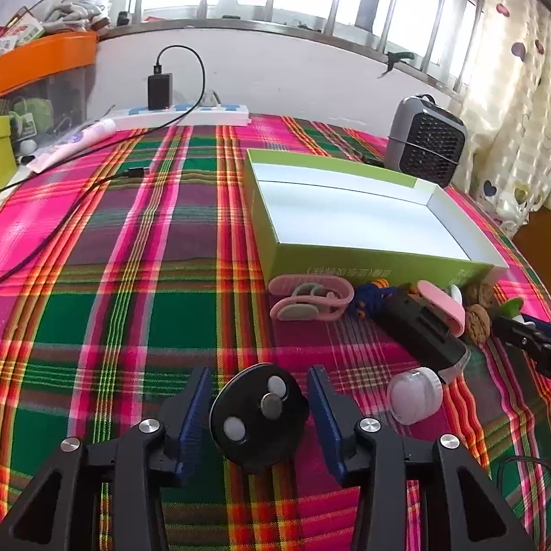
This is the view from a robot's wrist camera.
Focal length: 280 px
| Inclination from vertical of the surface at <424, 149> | 7° |
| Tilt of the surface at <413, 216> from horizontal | 0° |
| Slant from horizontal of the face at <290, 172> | 82° |
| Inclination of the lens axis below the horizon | 45° |
